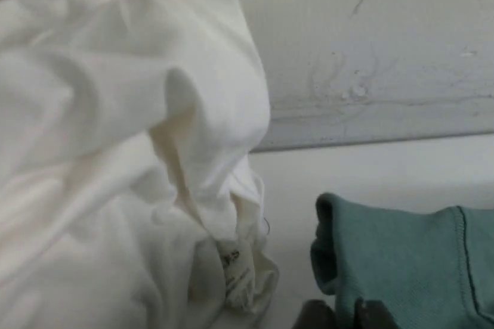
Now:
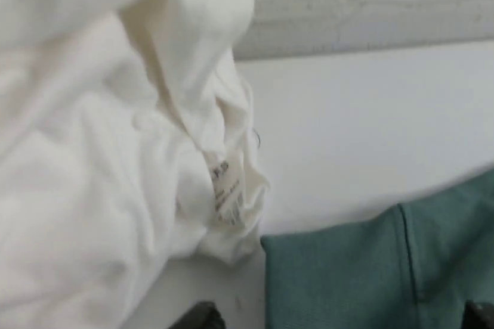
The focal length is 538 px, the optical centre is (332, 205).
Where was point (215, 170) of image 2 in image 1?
[226, 258]
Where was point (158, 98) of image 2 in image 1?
[177, 196]
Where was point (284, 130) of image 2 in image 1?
[292, 217]
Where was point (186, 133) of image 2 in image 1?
[201, 225]
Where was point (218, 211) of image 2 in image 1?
[228, 297]
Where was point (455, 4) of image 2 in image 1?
[454, 101]
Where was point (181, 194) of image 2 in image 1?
[194, 282]
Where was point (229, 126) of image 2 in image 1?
[241, 217]
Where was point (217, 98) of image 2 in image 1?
[231, 193]
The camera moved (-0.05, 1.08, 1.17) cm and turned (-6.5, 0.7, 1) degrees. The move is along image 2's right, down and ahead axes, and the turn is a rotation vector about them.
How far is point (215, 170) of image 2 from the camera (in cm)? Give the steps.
In image 1: (226, 258)
Lens distortion: small
Without the rotation = (226, 258) rotated by (6.5, -0.7, -1) degrees = (220, 199)
Parallax in y = 199 - 170 = 29 px
Pixels from centre = 199 - 205 = -6 px
Depth = (focal length * move down - pixels from centre * move ahead) / parallax = (538 * 1.08 - (-6) * 1.17) / 29 = (581.04 - (-7.02)) / 29 = 588.06 / 29 = 20.3 cm
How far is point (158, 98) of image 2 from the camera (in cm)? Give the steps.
In image 1: (177, 196)
Lens distortion: small
Without the rotation = (177, 196) rotated by (6.5, -0.7, -1) degrees = (168, 137)
Parallax in y = 137 - 98 = 39 px
Pixels from centre = 137 - 205 = -68 px
Depth = (focal length * move down - pixels from centre * move ahead) / parallax = (538 * 1.08 - (-68) * 1.17) / 39 = (581.04 - (-79.56)) / 39 = 660.6 / 39 = 16.9 cm
